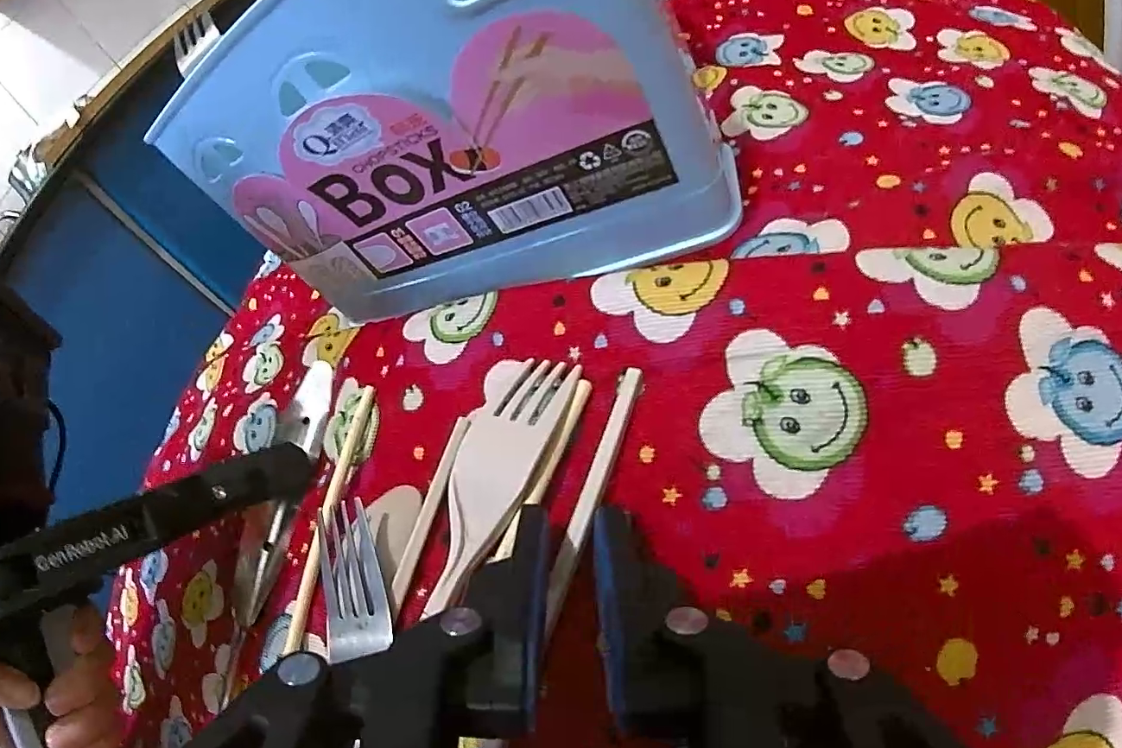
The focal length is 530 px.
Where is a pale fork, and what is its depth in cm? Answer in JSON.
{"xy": [505, 443], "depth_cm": 13.9}
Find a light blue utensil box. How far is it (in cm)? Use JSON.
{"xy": [458, 104], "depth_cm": 12.8}
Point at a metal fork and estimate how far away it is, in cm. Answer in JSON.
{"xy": [351, 580], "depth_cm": 14.1}
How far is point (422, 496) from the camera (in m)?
0.154
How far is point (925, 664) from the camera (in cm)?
7.3
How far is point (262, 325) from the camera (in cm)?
30.8
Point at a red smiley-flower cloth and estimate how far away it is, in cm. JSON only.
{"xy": [947, 412], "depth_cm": 9.2}
